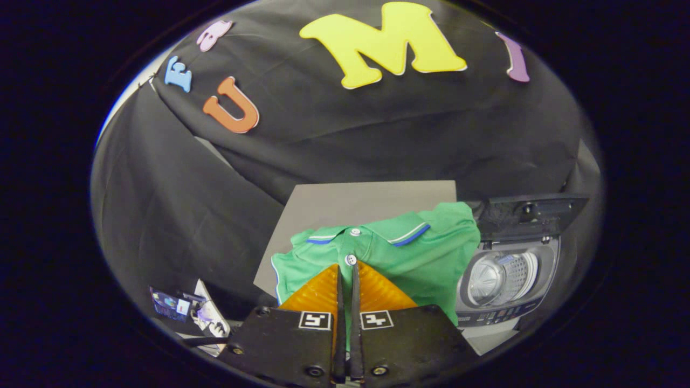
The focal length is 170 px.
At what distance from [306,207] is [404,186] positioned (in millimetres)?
196

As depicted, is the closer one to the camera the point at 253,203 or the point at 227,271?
the point at 227,271

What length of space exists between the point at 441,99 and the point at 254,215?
44.45 inches

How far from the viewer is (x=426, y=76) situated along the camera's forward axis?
1.054ft

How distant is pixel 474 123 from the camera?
42.4 centimetres

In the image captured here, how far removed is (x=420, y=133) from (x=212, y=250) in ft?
3.777

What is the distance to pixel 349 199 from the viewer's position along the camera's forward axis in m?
0.315

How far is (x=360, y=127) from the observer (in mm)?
569

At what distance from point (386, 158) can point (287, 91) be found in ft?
1.610

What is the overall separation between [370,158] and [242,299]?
3.787 ft

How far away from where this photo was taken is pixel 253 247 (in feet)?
2.932

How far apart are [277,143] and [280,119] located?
15.3 centimetres

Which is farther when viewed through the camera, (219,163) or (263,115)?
(219,163)

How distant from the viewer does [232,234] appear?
31.46 inches

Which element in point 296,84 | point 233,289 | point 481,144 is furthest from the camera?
point 233,289

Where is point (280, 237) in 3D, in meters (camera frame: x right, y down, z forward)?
(-0.145, 0.099, 0.332)

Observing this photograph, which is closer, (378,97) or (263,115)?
(378,97)

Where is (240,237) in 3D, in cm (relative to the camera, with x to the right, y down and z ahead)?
(-63.9, 27.8, 84.1)

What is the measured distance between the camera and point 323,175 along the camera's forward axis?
0.877 metres

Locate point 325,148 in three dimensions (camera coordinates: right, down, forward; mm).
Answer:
(-103, -227, 695)

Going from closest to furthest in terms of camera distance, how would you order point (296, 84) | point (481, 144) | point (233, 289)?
point (296, 84) → point (481, 144) → point (233, 289)

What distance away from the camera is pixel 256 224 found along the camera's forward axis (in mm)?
949

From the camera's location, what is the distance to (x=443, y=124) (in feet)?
1.556
